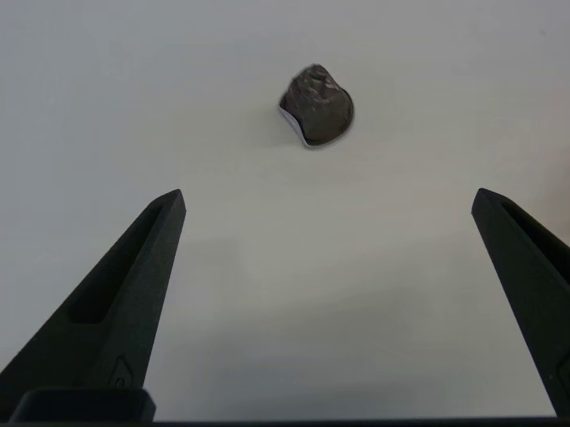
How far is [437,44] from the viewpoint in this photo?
0.653 ft

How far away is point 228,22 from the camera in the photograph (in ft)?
0.67

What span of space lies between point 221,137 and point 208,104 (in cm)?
1.9

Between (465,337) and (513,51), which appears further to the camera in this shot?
(513,51)

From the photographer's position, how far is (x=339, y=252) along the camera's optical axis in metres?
0.17

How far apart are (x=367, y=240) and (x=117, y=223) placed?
11.6cm

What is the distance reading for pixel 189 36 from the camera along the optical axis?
20.3 cm

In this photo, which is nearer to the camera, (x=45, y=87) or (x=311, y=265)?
(x=311, y=265)

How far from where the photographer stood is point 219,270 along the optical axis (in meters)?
0.17

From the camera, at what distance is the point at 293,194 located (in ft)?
0.59

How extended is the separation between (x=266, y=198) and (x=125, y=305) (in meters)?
0.11

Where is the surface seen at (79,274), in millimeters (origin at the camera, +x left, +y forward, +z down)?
(92, 175, 27)

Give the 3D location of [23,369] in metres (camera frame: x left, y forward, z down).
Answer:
(0.044, 0.065, 0.026)

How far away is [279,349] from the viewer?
0.542ft

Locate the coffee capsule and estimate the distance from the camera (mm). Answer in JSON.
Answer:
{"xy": [316, 107], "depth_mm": 161}

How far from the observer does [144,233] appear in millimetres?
100

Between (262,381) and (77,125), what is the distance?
0.15 meters
